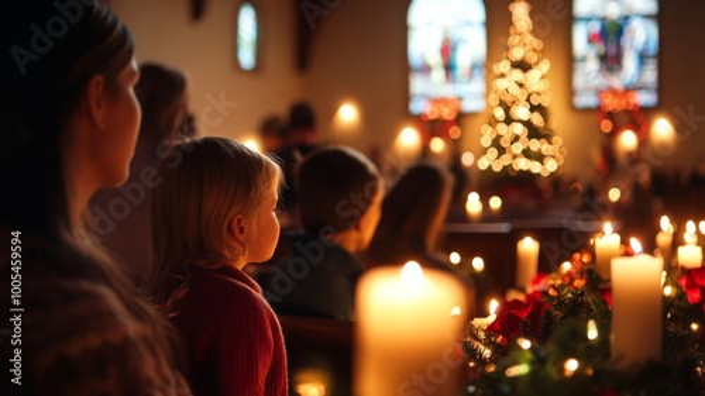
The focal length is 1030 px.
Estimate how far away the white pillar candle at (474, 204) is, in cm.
614.5
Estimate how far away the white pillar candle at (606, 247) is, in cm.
183.7
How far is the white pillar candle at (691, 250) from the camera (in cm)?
186.0
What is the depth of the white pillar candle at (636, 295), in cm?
103.1
